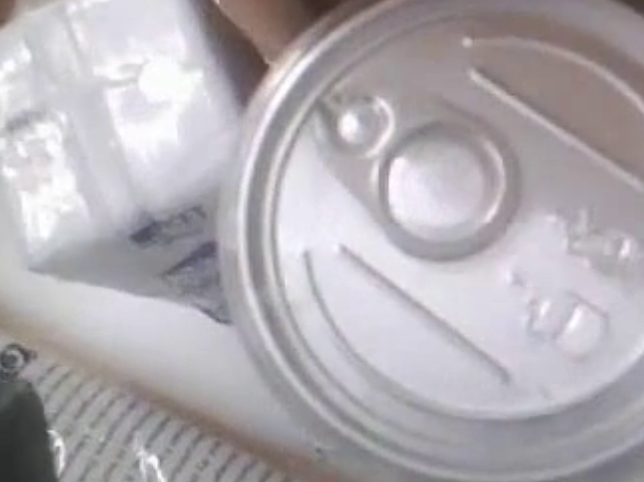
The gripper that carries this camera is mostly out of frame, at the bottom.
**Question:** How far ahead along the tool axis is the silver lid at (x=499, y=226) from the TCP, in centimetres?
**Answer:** 1.7

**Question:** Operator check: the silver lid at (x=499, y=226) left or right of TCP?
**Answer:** right

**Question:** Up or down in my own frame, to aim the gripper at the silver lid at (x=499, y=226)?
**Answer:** up

